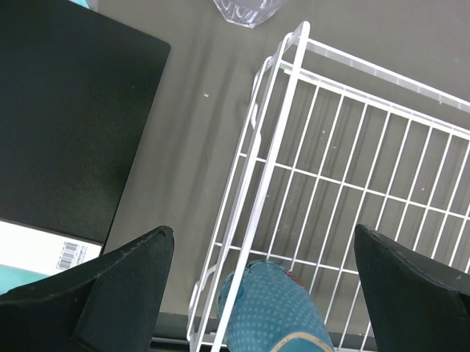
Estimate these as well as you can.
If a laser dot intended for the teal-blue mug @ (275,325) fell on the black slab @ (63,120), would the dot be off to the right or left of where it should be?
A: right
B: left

B

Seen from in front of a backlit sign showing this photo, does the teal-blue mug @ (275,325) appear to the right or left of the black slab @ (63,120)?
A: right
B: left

A

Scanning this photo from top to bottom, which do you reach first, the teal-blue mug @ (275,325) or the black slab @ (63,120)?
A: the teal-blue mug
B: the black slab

B

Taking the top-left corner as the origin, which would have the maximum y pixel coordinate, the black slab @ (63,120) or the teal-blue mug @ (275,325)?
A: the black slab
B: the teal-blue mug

B

